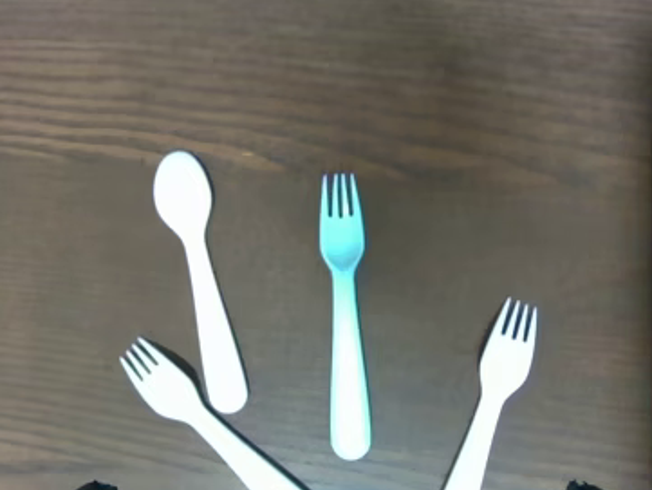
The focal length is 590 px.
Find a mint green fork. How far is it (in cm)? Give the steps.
Pixel: (342, 226)
Opposite edges: (340, 174), (348, 459)
Size in the image = sqrt((348 - 340)**2 + (459 - 174)**2) = 285 px
True size ~ 16.4 cm
Distance = focal length * true size / size in the image = 590 * 16.4 / 285 = 34.0 cm
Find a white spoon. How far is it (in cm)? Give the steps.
Pixel: (181, 190)
Opposite edges: (174, 152), (223, 413)
Size in the image = sqrt((223 - 174)**2 + (413 - 152)**2) = 266 px
True size ~ 16.0 cm
Distance = focal length * true size / size in the image = 590 * 16.0 / 266 = 35.5 cm
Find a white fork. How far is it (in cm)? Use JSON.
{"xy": [506, 358], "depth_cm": 32.4}
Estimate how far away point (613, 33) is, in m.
0.35
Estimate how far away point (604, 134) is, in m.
0.34
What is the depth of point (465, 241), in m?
0.34
